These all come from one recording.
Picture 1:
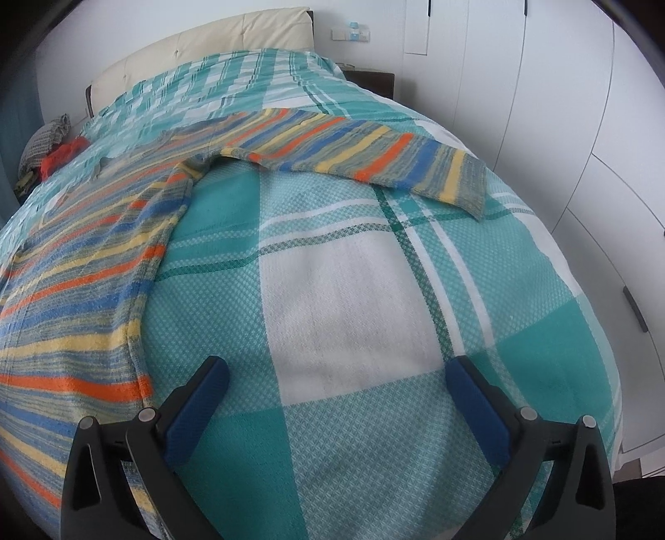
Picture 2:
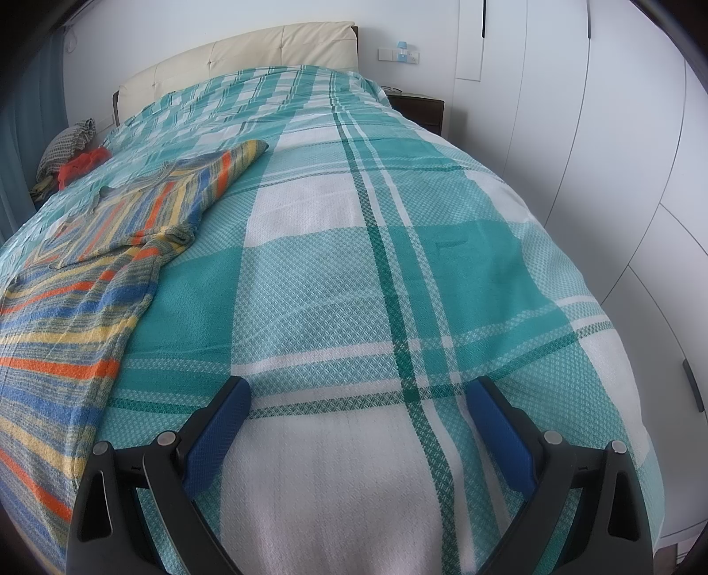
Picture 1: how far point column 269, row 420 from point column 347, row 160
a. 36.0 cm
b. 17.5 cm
b
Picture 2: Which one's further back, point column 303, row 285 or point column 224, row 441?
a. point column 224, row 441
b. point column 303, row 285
b
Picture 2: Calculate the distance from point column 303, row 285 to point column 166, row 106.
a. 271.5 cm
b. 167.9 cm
b
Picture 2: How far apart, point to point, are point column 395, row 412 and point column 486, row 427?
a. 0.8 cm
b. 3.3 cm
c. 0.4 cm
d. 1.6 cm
b
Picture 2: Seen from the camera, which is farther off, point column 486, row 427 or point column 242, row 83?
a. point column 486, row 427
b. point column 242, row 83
b
